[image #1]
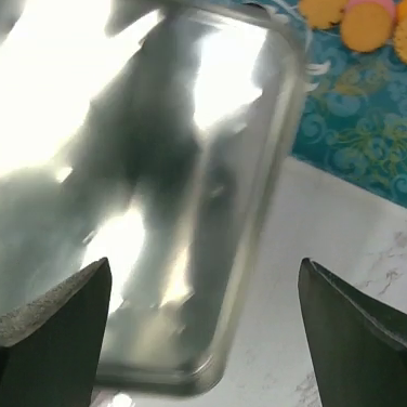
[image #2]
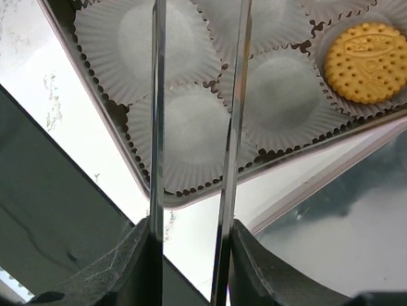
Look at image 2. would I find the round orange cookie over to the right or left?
right
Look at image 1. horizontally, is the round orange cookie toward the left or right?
right
